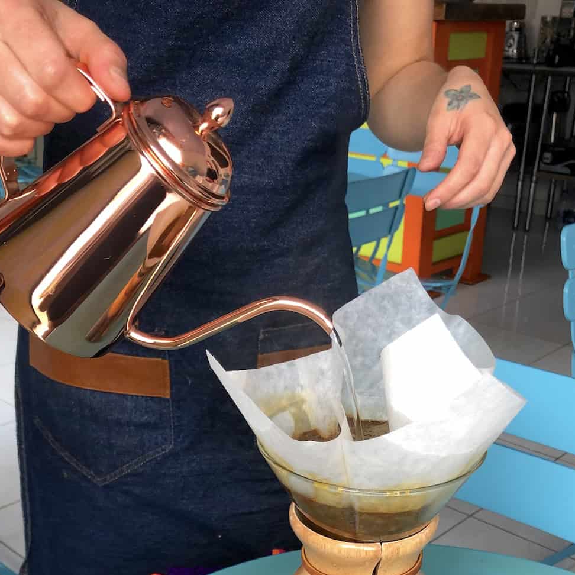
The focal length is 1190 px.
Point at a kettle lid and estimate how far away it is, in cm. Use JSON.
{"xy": [186, 146], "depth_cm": 74.0}
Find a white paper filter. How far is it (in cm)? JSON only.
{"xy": [387, 387], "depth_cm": 76.7}
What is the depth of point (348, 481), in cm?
71.7
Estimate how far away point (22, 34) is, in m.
0.695
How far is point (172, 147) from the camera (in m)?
0.737
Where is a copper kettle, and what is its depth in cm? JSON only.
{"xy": [113, 227], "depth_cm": 76.2}
